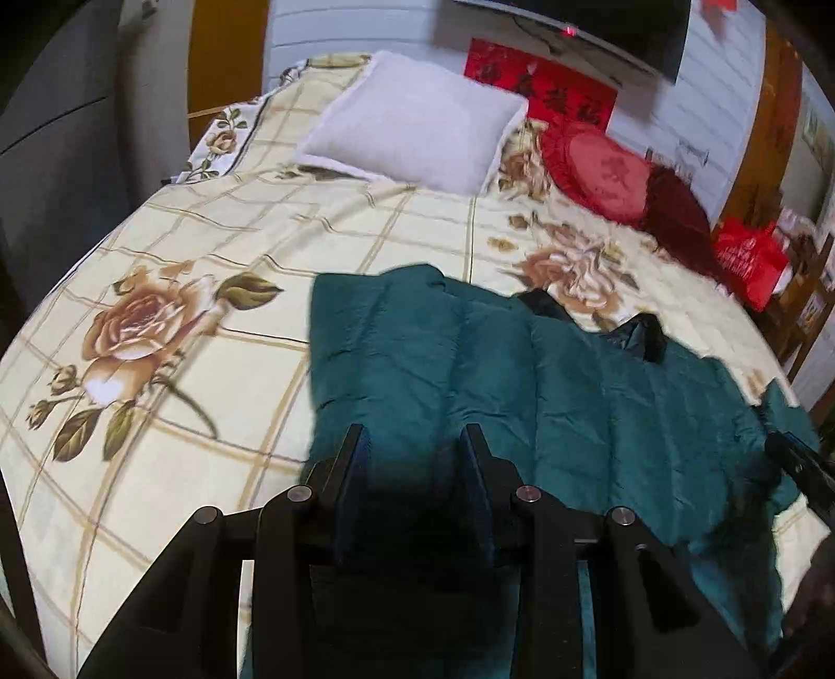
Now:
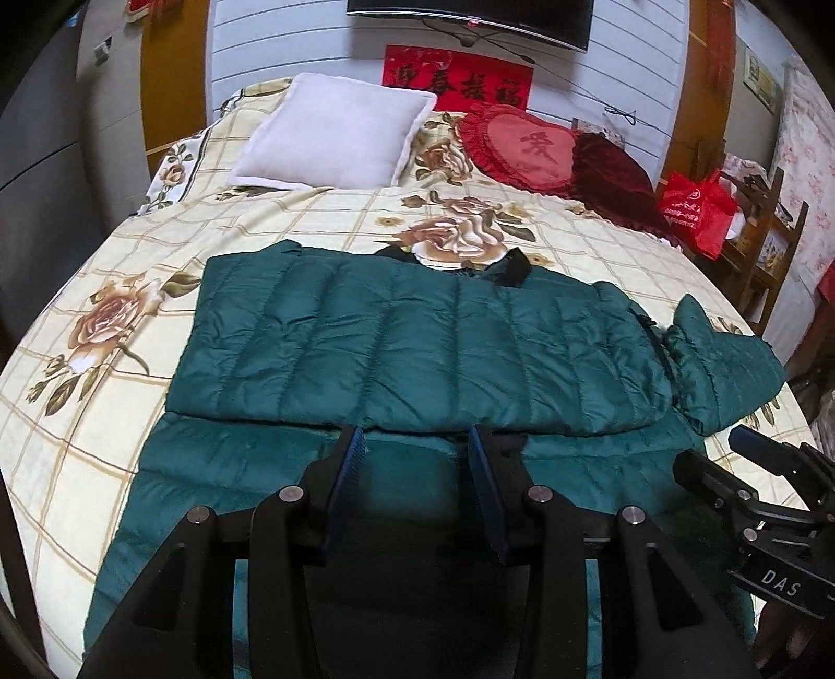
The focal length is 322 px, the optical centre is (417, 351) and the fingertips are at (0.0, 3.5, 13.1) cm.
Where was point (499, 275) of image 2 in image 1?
[642, 346]
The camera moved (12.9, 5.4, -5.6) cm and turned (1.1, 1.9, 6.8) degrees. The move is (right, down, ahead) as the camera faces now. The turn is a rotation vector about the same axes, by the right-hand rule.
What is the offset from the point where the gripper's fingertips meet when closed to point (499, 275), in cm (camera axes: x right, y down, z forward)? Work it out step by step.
Same point in image 1: (642, 346)
Lens distortion: too large to triangulate
Estimated depth ≈ 32.0 cm
Right of the camera ≈ 8.5 cm
Down from the camera ≈ -7.9 cm
Offset = (right, down, depth) - fingertips = (8.5, -7.9, 32.0) - (0.0, 3.5, 13.1) = (8.5, -11.4, 18.9) cm
Between the fingers? no
